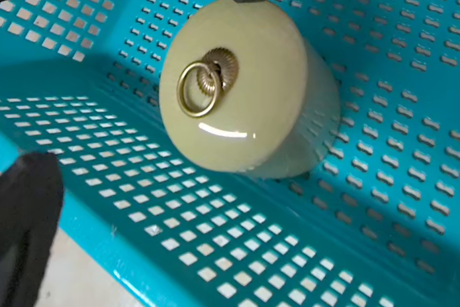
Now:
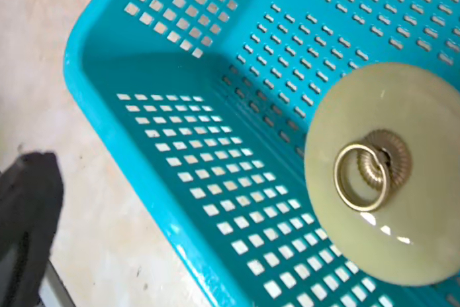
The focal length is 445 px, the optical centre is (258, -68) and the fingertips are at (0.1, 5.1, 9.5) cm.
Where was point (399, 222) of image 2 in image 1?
[233, 119]
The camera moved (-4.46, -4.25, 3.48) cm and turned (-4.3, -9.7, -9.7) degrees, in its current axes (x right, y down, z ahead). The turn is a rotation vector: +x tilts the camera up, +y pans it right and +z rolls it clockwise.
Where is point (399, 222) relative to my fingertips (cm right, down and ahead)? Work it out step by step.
In image 1: (233, 119)
Lens distortion: small
Corrected for the turn = (233, 119) rotated by (4.3, 9.7, 9.7) degrees = (280, 80)
Parallax in y = 80 - 222 = -142 px
Pixels from centre = 80 - (-68) = 148 px
Depth = (focal length * move down - pixels from centre * move ahead) / parallax = (445 * (-4.25) - 148 * 3.48) / (-142) = (-1891.25 - 515.04) / (-142) = -2406.29 / (-142) = 16.9 cm
Right of the camera ~ 5.4 cm
Down from the camera ~ 10.3 cm
Offset = (right, down, depth) - fingertips = (5.4, 10.3, 16.9) - (0.1, 5.1, 9.5) = (5.3, 5.2, 7.4) cm
Between the fingers? no
